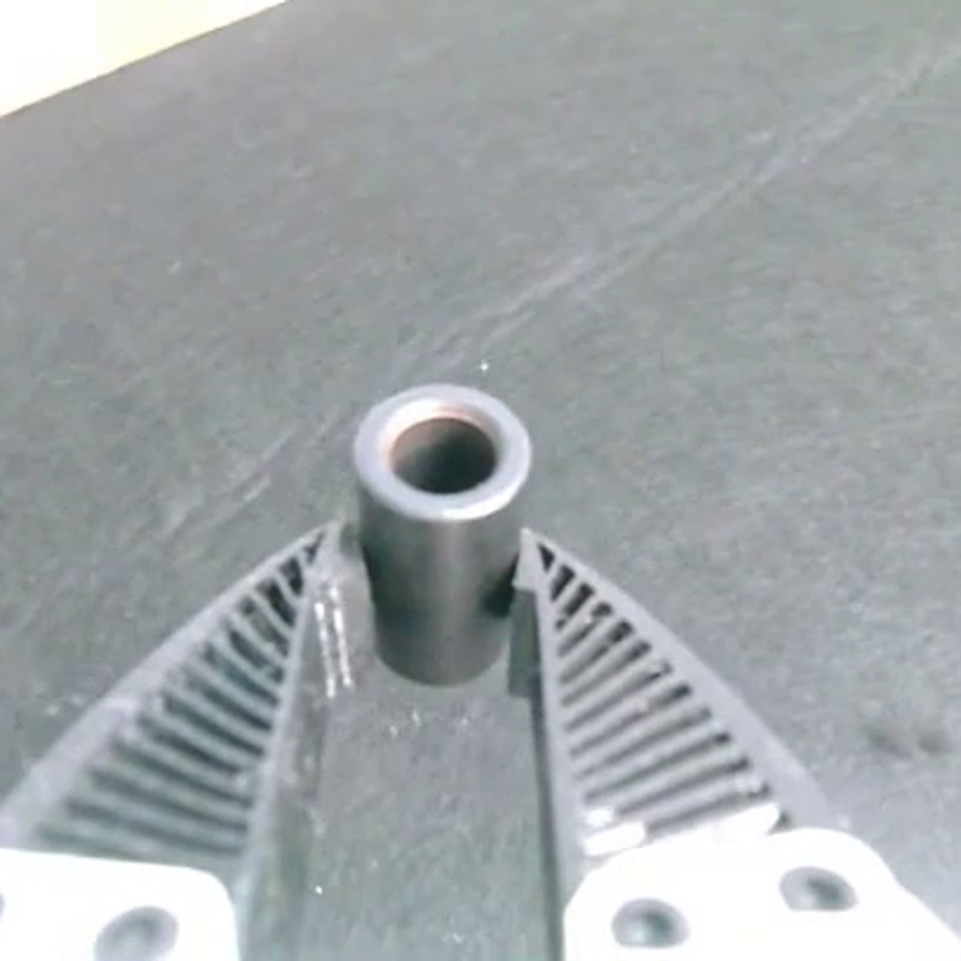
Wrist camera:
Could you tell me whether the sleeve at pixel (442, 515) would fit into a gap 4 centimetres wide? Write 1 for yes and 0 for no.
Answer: 1
